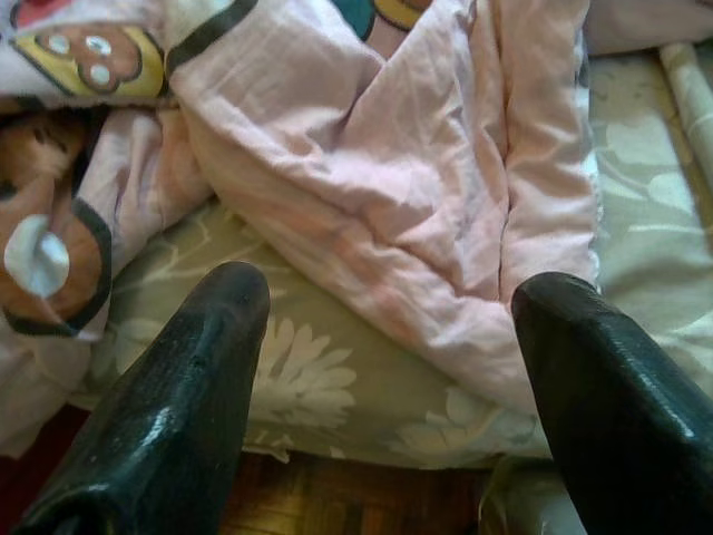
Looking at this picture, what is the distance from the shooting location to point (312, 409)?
267 mm

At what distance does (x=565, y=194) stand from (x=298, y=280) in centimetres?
15.4

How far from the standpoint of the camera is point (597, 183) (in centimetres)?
23.8

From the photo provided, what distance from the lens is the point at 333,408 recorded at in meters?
0.263

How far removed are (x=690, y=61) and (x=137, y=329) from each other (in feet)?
1.245

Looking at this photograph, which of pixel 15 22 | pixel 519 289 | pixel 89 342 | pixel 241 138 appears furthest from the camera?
pixel 15 22

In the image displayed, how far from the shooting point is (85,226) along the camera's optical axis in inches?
9.32

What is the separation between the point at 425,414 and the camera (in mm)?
255

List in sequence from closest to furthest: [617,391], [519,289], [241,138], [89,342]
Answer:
[617,391], [519,289], [241,138], [89,342]

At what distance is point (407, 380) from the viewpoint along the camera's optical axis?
0.249 m

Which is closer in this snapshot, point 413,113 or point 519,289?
point 519,289

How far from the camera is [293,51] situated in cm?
23.3

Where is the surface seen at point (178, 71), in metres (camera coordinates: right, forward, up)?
(-0.095, 0.230, 0.102)

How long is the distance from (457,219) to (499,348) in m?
0.070

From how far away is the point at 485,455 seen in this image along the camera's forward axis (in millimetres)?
270

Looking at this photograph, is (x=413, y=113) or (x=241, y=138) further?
(x=413, y=113)

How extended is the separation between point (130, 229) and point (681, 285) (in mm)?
303

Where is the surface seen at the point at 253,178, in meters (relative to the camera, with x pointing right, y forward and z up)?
(-0.057, 0.234, 0.047)

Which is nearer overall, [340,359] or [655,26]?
[340,359]

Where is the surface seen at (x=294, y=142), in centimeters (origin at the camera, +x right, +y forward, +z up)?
(-3.5, 23.3, 6.6)

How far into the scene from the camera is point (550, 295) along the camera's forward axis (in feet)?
0.287

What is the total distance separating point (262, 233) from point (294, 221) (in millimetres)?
24

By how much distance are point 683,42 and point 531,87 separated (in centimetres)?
13.2
